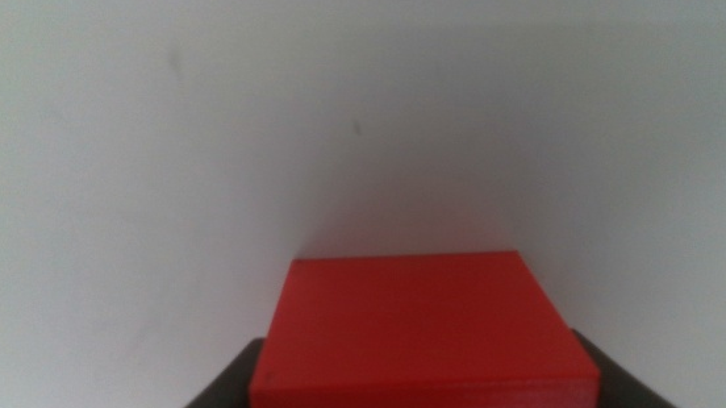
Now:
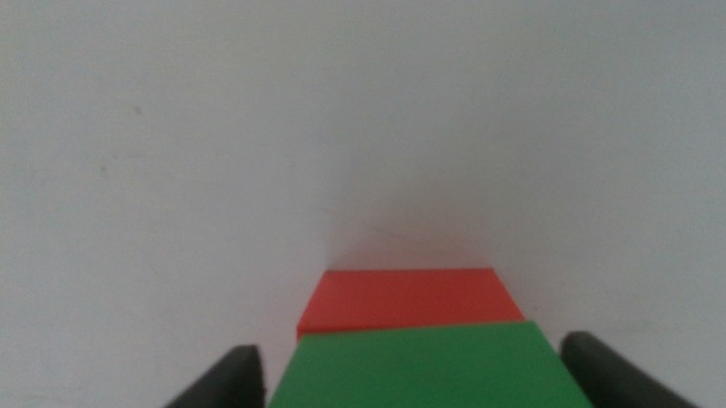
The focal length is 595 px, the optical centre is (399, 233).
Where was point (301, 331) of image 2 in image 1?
moved
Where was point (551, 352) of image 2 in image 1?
moved
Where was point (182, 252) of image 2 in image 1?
out of view
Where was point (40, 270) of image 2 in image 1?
out of view
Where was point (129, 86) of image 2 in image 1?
out of view
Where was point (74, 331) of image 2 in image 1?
out of view
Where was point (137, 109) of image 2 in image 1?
out of view
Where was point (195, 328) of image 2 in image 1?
out of view
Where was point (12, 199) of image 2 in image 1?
out of view
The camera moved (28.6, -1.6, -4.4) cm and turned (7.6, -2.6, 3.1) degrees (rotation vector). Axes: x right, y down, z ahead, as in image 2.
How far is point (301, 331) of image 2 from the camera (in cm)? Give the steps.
Match in image 1: it moved, so can't triangulate
Depth by eye ≈ 12.4 cm
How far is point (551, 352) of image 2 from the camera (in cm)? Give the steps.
Match in image 1: it moved, so can't triangulate
Depth by eye ≈ 11.6 cm
